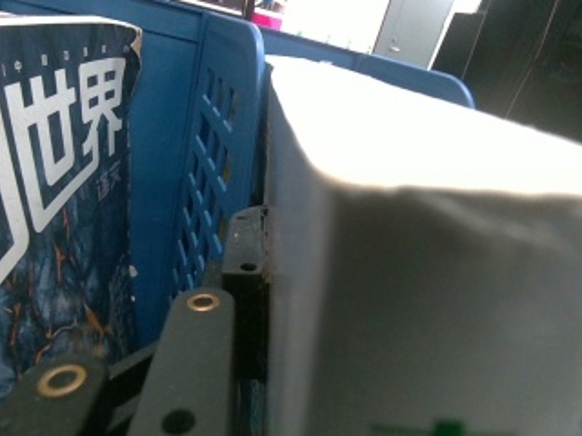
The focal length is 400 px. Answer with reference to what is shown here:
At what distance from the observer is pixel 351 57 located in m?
0.206

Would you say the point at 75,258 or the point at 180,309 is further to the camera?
the point at 75,258

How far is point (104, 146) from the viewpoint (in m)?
0.155

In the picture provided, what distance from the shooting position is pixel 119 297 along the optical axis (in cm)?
19.2

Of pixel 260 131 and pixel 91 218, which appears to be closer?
pixel 260 131

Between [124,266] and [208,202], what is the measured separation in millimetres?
83

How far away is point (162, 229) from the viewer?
0.685 ft

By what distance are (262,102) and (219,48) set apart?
0.063 meters

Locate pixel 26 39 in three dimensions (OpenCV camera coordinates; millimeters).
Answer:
(-66, -45, 92)

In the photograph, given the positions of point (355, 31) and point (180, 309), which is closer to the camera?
point (180, 309)

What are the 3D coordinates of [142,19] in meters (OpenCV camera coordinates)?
(-0.063, -0.084, 0.161)

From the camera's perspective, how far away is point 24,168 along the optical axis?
0.312ft

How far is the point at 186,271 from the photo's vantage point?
0.583 feet

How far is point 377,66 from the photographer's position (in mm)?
195

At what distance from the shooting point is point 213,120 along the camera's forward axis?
0.485ft

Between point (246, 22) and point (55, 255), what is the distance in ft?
0.303

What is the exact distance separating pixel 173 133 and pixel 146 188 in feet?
0.105

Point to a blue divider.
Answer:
(206,182)
